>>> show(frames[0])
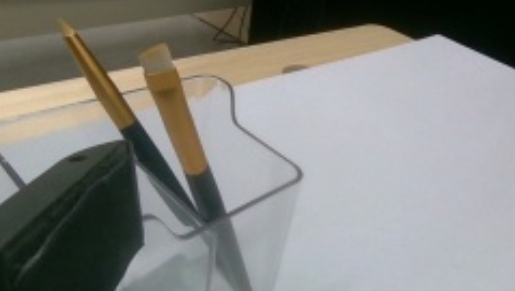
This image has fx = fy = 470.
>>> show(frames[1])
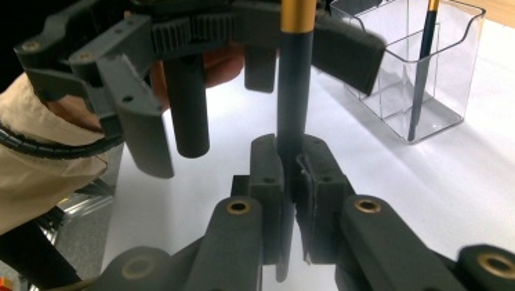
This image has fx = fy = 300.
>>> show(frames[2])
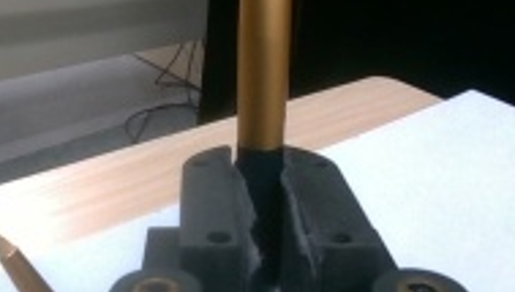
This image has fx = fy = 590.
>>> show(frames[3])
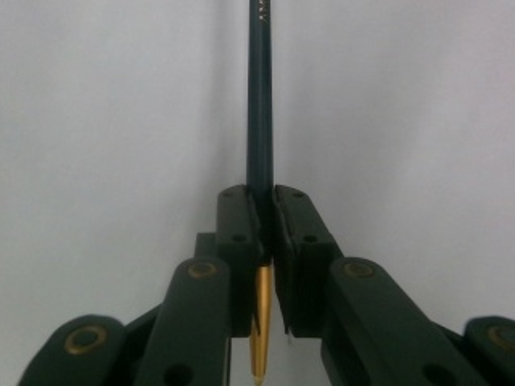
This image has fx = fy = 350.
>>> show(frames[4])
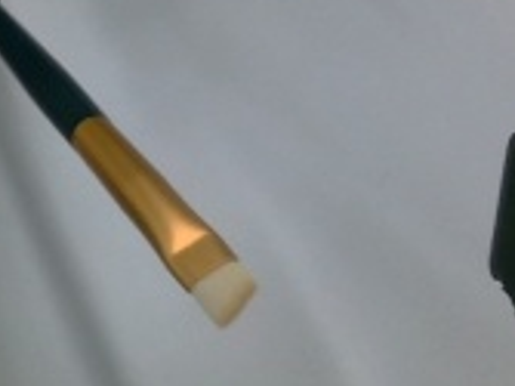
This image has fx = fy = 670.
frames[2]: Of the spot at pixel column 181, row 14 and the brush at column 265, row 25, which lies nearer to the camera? The brush at column 265, row 25 is nearer the lens.
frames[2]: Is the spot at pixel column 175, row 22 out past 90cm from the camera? Yep
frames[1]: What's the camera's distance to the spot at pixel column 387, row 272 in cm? Close to 4.8cm.
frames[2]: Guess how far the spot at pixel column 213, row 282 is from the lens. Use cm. 7.7cm.
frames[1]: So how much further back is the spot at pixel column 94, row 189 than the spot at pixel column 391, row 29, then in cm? 115.6cm farther.
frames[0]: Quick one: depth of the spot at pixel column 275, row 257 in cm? That's 19.2cm.
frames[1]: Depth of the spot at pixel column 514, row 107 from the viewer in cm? 25.6cm or so.
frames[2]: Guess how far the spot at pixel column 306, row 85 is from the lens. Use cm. Somewhere near 170.7cm.
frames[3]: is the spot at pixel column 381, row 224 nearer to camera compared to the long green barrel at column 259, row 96 Nope
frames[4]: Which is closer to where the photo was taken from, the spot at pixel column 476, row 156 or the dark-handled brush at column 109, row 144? The dark-handled brush at column 109, row 144, it seems.
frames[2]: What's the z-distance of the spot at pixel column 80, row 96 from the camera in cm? The camera is 190.1cm from the spot at pixel column 80, row 96.
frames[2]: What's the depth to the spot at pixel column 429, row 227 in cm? 38.6cm or so.
